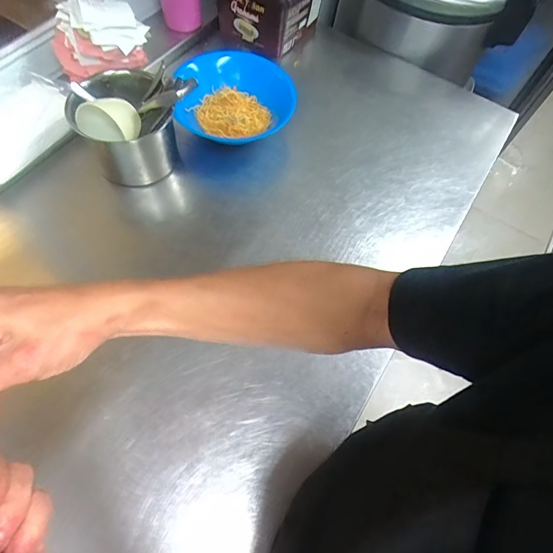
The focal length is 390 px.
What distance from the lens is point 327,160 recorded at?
0.720 m

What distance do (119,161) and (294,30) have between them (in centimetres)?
50.4

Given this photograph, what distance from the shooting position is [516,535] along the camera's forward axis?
0.662 ft

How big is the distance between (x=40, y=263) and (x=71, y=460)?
36.5cm

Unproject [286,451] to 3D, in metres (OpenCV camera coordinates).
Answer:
(0.013, 0.223, 0.496)

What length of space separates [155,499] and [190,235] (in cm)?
37.0

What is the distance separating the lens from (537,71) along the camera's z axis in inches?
40.80

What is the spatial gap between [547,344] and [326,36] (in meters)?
0.929

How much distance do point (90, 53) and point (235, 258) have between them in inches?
16.90

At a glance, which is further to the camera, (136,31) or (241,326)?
(136,31)

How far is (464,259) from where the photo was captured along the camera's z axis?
1660mm

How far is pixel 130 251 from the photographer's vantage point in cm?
71.7

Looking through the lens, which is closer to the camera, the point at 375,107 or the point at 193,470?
the point at 193,470

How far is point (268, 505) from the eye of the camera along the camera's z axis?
18.51 inches

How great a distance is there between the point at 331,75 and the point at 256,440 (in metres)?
0.790

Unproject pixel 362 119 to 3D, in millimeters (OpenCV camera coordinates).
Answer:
(169, -308, 760)

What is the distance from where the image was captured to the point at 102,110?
565 mm

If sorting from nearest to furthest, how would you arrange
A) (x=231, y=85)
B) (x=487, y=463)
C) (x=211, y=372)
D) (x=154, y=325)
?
(x=487, y=463), (x=154, y=325), (x=211, y=372), (x=231, y=85)

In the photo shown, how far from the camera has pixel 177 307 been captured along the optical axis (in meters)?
0.304

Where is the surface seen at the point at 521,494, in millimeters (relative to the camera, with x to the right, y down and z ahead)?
(131, 116, 208)

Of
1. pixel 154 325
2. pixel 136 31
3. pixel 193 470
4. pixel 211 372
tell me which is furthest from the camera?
pixel 136 31

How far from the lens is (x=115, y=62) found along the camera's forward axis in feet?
2.213

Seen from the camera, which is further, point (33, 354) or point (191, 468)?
point (191, 468)
